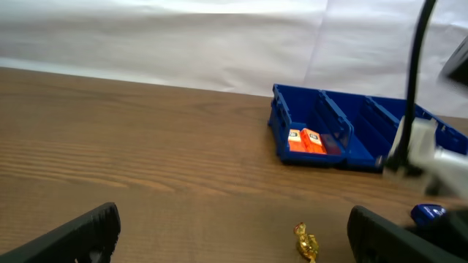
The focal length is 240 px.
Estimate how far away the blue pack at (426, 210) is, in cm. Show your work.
True size ≈ 3.9 cm
Opposite edges: (413, 219), (438, 204)
Size in the image = √((438 − 413)² + (219 − 204)²) = 29 px
Distance = focal length × true size / size in the image = 240 × 3.9 / 29 = 32.3 cm
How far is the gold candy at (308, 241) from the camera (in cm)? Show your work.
True size ≈ 2.3 cm
Opposite edges: (297, 244), (316, 240)
Size in the image = √((316 − 297)² + (244 − 240)²) = 19 px
Distance = focal length × true size / size in the image = 240 × 2.3 / 19 = 29.1 cm
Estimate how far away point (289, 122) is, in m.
0.373
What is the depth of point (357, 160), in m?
0.376
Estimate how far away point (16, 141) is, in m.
0.355
